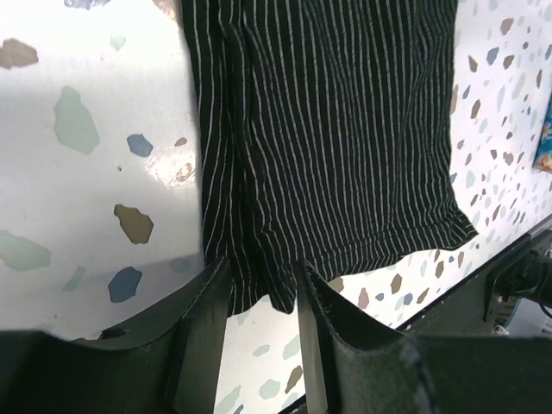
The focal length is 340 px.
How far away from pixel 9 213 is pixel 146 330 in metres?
0.07

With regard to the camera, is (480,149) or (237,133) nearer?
(237,133)

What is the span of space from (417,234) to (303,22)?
0.16 meters

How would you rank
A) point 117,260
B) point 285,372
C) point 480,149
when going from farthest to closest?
point 480,149 > point 285,372 > point 117,260

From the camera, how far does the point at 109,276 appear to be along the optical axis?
0.431 ft

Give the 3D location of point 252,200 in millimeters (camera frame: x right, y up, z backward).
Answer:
(-13, 4, -152)

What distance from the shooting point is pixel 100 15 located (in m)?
0.11

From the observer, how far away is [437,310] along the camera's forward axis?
1.106 ft

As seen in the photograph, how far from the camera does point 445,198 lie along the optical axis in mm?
239

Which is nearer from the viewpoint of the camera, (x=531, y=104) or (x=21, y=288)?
(x=21, y=288)

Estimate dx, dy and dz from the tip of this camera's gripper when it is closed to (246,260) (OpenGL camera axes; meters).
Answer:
(-0.009, 0.000, -0.017)

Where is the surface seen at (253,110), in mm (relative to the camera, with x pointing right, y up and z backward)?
(-12, 42, -142)

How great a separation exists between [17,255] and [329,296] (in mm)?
103

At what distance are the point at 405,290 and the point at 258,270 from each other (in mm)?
169

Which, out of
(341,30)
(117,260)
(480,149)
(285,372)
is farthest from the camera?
(480,149)

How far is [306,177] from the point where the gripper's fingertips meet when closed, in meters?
0.05

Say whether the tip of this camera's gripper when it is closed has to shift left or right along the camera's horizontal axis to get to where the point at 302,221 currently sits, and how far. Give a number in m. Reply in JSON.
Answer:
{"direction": "right", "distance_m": 0.019}

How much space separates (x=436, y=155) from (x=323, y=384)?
20.5 cm

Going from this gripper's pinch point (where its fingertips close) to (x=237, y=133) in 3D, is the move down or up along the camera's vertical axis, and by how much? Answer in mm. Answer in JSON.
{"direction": "up", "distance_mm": 56}

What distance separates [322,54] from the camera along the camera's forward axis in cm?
15.5

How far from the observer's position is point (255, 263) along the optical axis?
0.558ft

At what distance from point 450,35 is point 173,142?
17.5 cm

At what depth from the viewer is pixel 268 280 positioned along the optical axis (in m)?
0.17

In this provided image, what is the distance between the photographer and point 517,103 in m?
0.32

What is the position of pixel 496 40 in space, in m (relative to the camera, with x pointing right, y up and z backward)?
(0.169, 0.133, -0.261)

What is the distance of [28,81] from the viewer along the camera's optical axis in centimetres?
10.0

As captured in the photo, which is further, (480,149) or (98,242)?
(480,149)
